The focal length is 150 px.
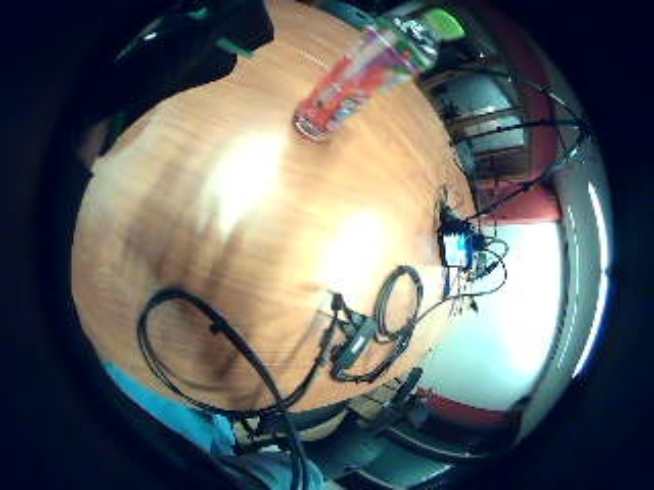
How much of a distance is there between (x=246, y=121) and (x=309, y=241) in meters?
0.18

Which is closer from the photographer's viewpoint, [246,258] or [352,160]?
[246,258]

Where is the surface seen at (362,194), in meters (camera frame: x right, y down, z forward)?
(0.051, -0.068, 0.247)

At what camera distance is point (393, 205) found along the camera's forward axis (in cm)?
28.8

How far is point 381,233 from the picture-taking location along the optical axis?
0.26 m

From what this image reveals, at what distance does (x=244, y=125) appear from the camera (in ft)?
0.49

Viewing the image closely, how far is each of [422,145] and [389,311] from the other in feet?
1.57

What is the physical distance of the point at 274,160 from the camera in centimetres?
17.4

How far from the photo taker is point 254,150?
158 millimetres

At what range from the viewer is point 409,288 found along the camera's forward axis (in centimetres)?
31.2

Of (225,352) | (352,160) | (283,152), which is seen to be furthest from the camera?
(352,160)

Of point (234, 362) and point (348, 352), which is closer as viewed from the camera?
point (234, 362)

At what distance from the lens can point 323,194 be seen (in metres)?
0.21

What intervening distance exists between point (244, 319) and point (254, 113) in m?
0.26

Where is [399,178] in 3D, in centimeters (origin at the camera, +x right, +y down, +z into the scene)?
(14.7, -12.5, 30.8)

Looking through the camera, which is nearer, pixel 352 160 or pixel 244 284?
pixel 244 284

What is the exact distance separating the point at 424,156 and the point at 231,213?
0.51 meters

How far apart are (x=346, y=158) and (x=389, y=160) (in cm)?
11.9

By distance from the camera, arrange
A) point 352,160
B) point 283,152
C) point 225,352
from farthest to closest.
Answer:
1. point 352,160
2. point 283,152
3. point 225,352

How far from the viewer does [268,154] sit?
168mm

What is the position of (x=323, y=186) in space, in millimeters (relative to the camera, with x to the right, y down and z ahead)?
(-11, -69, 210)

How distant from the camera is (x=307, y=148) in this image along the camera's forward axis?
0.20 meters

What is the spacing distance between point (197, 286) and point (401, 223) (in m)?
0.34
